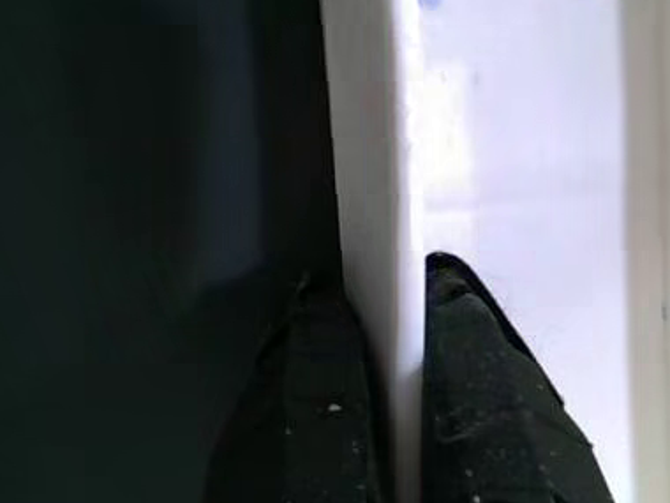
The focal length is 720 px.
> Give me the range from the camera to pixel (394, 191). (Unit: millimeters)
72 millimeters.
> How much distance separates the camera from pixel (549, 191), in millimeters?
191 millimeters.
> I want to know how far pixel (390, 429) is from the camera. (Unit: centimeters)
7.2 centimeters.
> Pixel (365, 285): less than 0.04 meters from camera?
No.
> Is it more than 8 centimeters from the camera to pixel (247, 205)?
Yes.
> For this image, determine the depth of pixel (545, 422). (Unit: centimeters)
6.6 centimeters.
